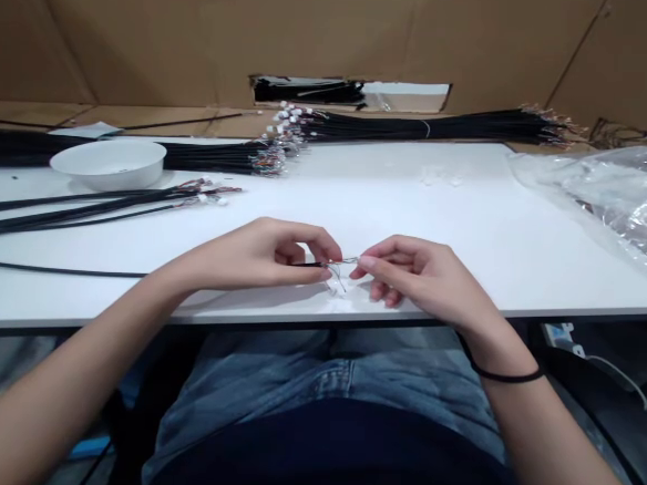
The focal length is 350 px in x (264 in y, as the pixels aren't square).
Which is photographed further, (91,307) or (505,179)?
(505,179)

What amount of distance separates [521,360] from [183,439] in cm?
32.7

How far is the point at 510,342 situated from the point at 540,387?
0.045 meters

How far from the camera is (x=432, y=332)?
41.2cm

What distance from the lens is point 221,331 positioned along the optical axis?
0.426m

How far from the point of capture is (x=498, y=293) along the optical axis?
0.325m

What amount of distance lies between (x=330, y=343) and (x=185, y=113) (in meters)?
0.598

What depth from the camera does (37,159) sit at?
1.623 ft

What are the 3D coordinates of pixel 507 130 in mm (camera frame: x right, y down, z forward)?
(348, -280, 613)

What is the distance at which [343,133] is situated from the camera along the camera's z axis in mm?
567

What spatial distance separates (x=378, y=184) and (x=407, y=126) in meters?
0.209

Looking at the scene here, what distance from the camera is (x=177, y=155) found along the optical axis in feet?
1.593

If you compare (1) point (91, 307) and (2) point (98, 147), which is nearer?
(1) point (91, 307)

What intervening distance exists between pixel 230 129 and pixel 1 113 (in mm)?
362

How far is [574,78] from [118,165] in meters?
0.823

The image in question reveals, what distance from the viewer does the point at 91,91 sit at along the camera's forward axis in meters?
0.658

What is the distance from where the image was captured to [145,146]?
1.452ft

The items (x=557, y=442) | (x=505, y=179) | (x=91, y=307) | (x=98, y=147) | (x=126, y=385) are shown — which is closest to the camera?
(x=557, y=442)

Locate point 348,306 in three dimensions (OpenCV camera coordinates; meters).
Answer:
(0.022, 0.070, 0.299)

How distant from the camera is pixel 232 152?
0.488 m

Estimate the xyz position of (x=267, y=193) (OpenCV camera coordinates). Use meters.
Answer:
(-0.070, -0.084, 0.446)

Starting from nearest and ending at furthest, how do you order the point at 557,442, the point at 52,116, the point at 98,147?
the point at 557,442, the point at 98,147, the point at 52,116

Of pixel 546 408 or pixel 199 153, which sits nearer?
pixel 546 408
